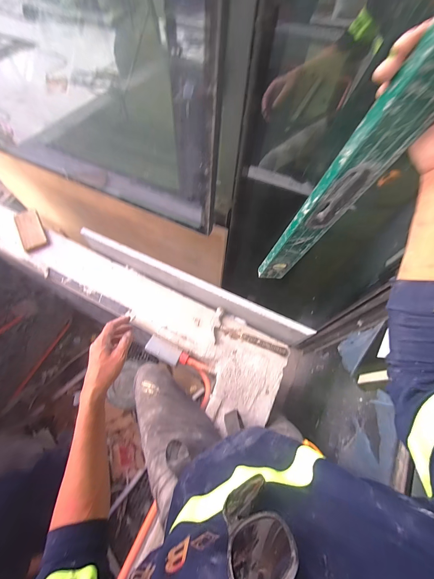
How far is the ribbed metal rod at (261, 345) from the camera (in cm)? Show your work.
Endpoints: (241, 335), (288, 354)
True span ≈ 14.9 cm
Apparent span = √((288 − 241)² + (354 − 335)²) = 51 px
Focal length ≈ 240 px
Distance from the camera = focal length × true span / apparent span = 240 × 14.9 / 51 = 70.1 cm
